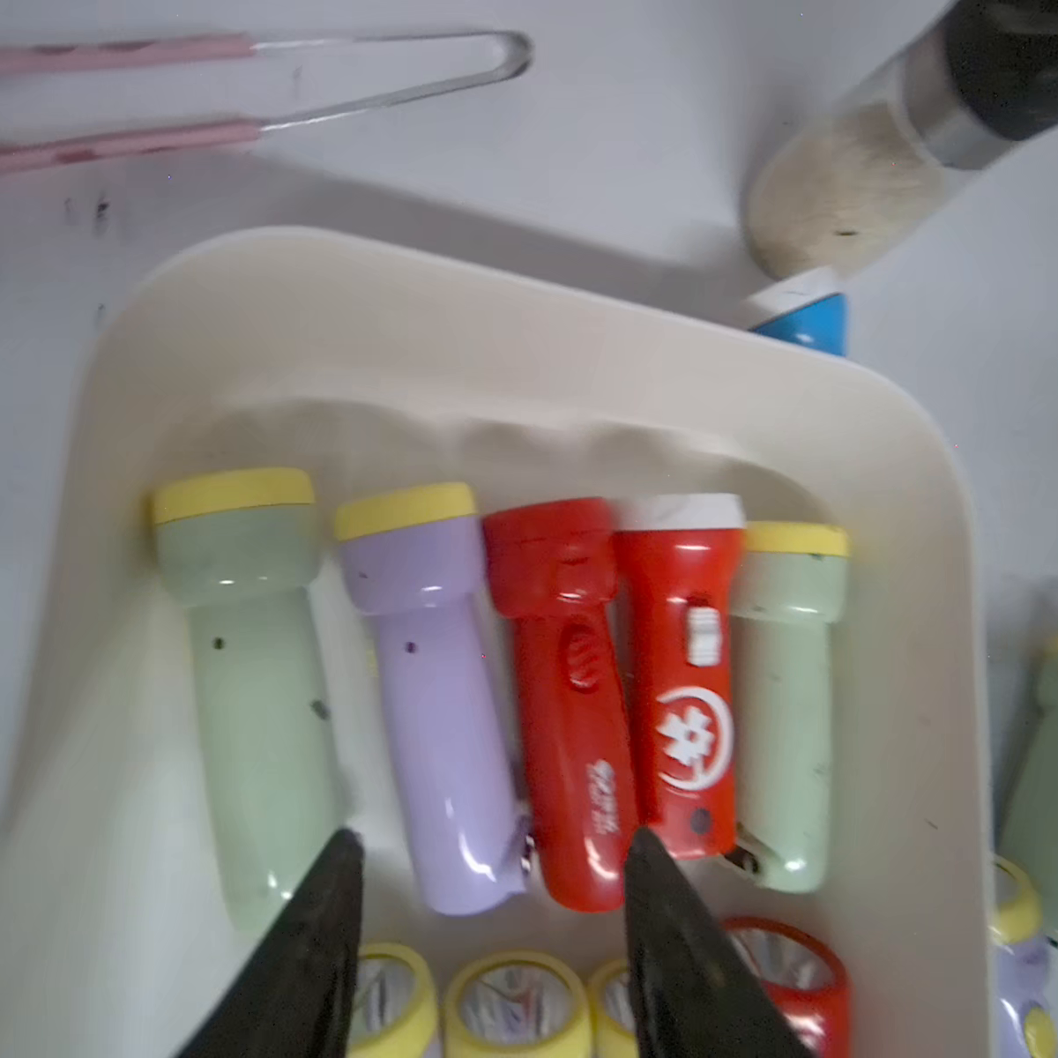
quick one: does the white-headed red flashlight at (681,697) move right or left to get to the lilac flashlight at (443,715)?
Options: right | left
left

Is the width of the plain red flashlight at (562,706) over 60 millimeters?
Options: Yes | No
No

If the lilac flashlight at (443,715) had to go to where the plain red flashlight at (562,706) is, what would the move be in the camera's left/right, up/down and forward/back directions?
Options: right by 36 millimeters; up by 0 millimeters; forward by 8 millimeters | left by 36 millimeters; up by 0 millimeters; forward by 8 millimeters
right by 36 millimeters; up by 0 millimeters; forward by 8 millimeters

